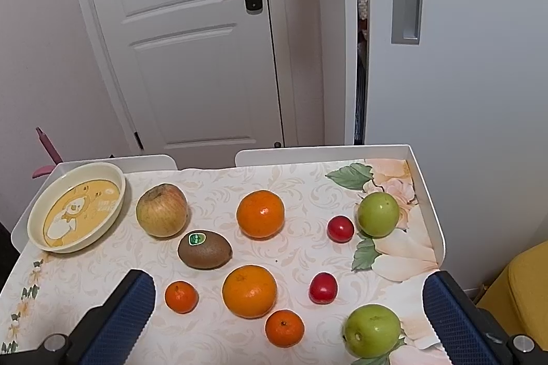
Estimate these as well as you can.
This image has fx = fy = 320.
- If the green apple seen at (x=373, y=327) should be pushed toward the large orange seen at (x=249, y=289), do the fingers go on its right or left side in the camera image?
- right
- Starting above the large orange seen at (x=249, y=289), does the gripper need to move left in the image to reach the green apple?
- no
- In top-left-origin pixel coordinates, is the y of the green apple minus the y of the kiwi negative or positive?
- positive
